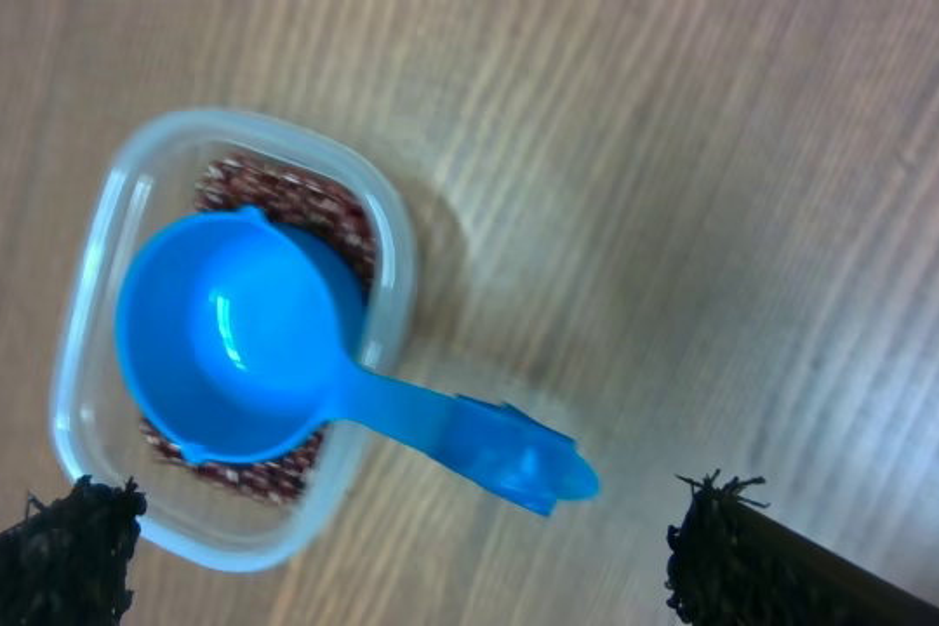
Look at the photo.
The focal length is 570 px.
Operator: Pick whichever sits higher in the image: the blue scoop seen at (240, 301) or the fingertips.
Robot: In the image, the blue scoop seen at (240, 301) appears higher than the fingertips.
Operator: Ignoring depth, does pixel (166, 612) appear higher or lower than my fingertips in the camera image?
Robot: In the camera image, pixel (166, 612) appears lower than the fingertips.
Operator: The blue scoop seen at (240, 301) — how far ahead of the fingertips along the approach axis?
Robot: Ignoring sideways offset, the blue scoop seen at (240, 301) is ahead of the fingertips along the approach axis by 14.2 centimetres.
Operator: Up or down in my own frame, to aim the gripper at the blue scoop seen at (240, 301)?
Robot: To aim directly at the blue scoop seen at (240, 301), the end effector must shift, in its own frame, down.
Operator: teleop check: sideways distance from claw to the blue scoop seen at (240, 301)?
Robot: The left-right offset of the blue scoop seen at (240, 301) with respect to the end effector is 7.2 centimetres left.
